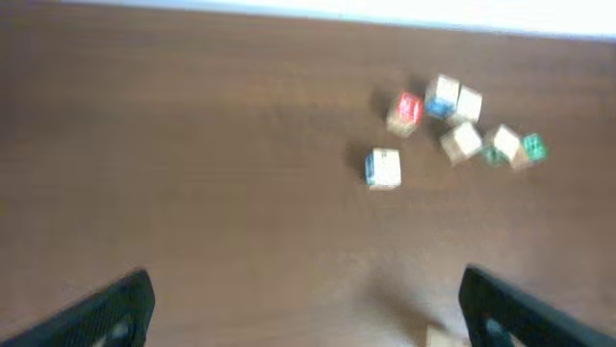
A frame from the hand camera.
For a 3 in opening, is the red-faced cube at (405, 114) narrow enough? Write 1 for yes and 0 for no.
1
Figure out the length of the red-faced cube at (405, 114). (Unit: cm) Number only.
5.2
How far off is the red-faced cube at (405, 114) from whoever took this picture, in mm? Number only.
375
